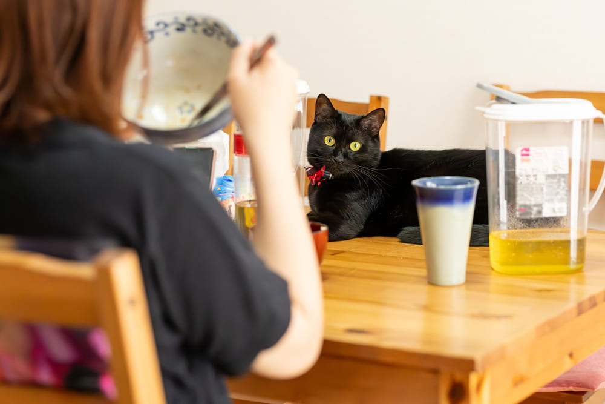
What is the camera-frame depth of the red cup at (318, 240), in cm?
179.6
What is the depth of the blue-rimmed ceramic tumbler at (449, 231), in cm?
175.8
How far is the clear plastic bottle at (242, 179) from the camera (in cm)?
200.6
